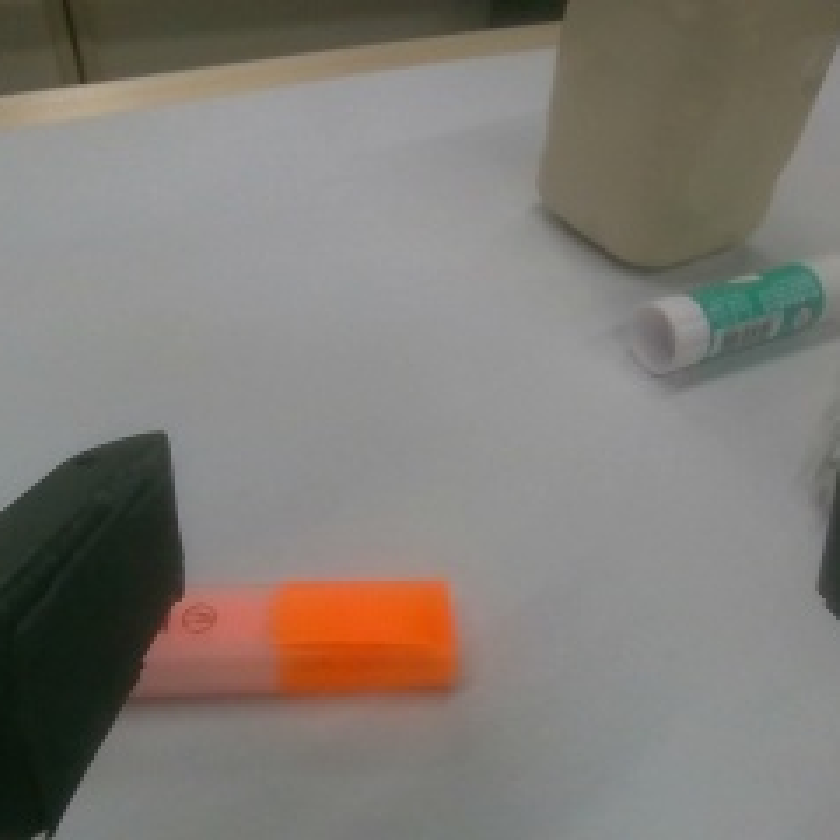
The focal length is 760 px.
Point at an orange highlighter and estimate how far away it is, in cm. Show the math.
Position in the image: (302, 638)
Opposite edges: (293, 582), (296, 694)
Size in pixels = sqrt((296 - 293)^2 + (694 - 582)^2) = 112 px
True size ≈ 2.5 cm
Depth = focal length * true size / size in pixels = 760 * 2.5 / 112 = 17.0 cm
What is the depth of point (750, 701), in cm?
18.2
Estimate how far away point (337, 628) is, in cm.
17.4
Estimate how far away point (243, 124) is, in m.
0.392
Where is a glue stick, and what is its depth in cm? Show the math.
Position in the image: (740, 313)
Opposite edges: (736, 279), (758, 345)
Size in pixels = sqrt((758 - 736)^2 + (345 - 279)^2) = 70 px
True size ≈ 2.5 cm
Depth = focal length * true size / size in pixels = 760 * 2.5 / 70 = 27.1 cm
